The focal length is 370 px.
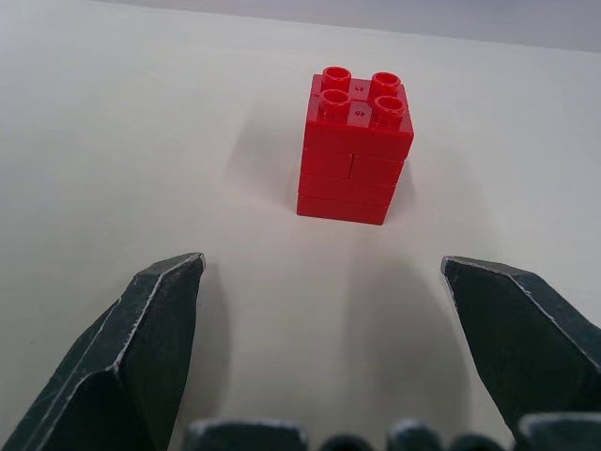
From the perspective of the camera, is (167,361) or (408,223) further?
(408,223)

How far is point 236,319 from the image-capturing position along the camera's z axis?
0.101 metres

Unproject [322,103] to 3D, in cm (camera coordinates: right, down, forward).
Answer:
(0.8, -3.6, 10.8)

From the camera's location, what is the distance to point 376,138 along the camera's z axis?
0.108m

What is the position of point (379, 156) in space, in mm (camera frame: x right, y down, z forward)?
(25, -21, 112)

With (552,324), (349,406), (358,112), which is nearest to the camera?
(552,324)

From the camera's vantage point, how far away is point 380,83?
0.115 meters

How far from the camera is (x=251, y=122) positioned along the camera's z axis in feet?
0.546

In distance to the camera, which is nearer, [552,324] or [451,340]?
[552,324]

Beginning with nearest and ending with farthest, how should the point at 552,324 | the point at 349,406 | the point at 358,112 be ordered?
the point at 552,324
the point at 349,406
the point at 358,112

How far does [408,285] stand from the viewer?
114 mm

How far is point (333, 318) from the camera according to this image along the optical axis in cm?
10.4

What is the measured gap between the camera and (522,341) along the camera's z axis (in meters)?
0.069

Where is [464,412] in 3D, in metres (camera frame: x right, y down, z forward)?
(0.040, 0.045, 0.089)

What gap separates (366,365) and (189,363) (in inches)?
1.74

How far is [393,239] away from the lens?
128 mm

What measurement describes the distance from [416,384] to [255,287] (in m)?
0.050

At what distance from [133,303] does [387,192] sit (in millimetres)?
83

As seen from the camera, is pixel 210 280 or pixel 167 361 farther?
pixel 210 280

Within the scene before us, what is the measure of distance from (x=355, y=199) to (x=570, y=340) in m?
0.075

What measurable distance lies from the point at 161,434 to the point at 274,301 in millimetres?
47

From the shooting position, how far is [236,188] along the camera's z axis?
138 millimetres
